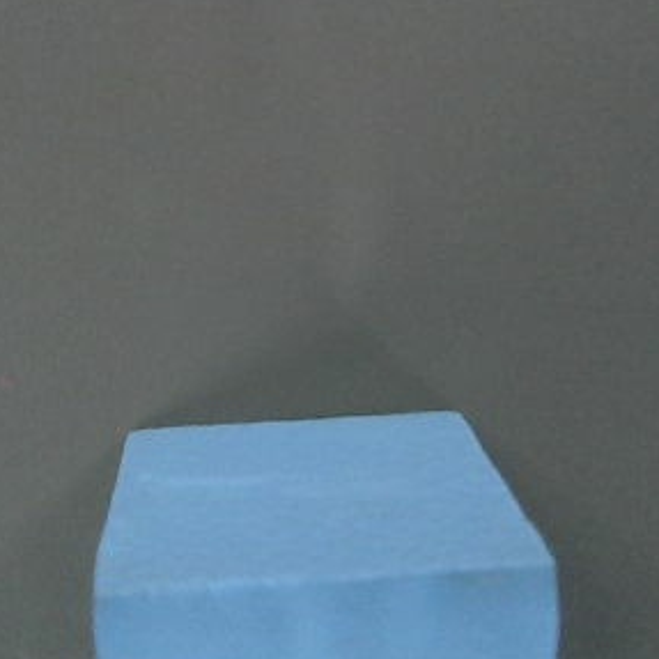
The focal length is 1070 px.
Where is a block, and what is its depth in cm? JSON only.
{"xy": [327, 586], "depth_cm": 12.9}
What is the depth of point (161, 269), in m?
0.188
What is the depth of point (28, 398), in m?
0.191
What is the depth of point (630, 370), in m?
0.193
